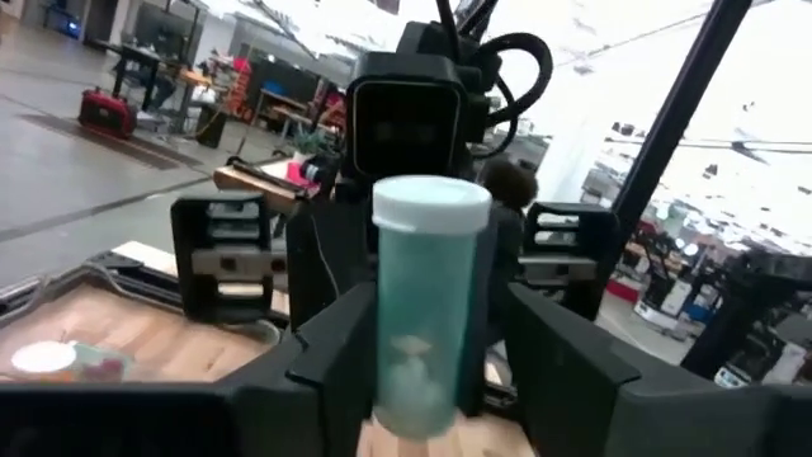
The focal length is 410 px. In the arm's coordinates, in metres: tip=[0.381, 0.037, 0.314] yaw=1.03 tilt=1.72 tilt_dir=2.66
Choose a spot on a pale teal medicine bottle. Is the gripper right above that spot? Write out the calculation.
Pale teal medicine bottle: pixel (429, 208)
Spot straight below the gripper: below the picture
Error right in the picture ~ -0.015 m
Error up in the picture ~ -0.020 m, ignoring height (the point only appears above the landing spot because of the viewpoint)
Picture right, in the arm's axes = (cos(yaw), sin(yaw)) = (cos(1.03), sin(1.03)) = (0.515, 0.857)
Picture up, in the arm's axes = (-sin(yaw), cos(yaw)) = (-0.857, 0.515)
Move = error right * picture right + error up * picture up = -0.015 * (0.515, 0.857) + (-0.020) * (-0.857, 0.515) = (0.009, -0.023) m
Goal = tip + move = (0.381, 0.037) + (0.009, -0.023) = (0.390, 0.014) m
Distance to move = sqrt(0.009**2 + (-0.023)**2) = 0.025 m
Lined up (within 0.02 m)? 0.025 >= 0.02, so no
